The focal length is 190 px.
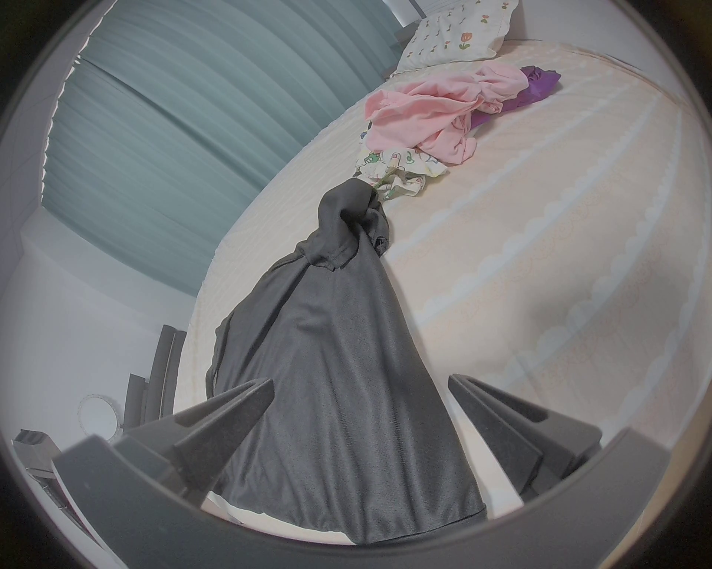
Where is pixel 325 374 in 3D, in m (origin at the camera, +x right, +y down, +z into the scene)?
(-0.032, 0.095, 0.192)

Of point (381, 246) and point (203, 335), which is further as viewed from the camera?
point (203, 335)

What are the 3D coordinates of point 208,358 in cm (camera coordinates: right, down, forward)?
(-41.9, 20.9, 44.9)

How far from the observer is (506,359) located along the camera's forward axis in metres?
0.108

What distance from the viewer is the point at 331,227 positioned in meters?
0.227

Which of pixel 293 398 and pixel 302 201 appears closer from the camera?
pixel 293 398

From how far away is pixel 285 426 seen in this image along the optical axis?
0.630ft

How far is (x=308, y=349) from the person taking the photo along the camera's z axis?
0.742 ft

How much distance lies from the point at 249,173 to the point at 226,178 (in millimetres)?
194

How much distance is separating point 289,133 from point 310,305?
146.1cm

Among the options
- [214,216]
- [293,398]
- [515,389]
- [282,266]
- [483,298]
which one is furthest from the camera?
[214,216]

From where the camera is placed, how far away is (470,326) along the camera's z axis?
135mm

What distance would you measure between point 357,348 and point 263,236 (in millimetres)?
511

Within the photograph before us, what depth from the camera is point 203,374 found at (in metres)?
0.434

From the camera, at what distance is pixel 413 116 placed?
0.188m

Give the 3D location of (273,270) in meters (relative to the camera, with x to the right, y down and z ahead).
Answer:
(-0.160, -0.028, 0.360)

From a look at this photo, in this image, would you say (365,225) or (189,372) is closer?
(365,225)

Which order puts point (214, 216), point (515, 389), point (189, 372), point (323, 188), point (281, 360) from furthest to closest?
point (214, 216) → point (189, 372) → point (323, 188) → point (281, 360) → point (515, 389)

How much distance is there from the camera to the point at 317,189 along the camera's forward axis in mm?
445

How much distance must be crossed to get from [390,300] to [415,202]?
134 mm

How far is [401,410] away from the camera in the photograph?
0.126 meters

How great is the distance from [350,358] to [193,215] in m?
1.957

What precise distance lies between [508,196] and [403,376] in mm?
200
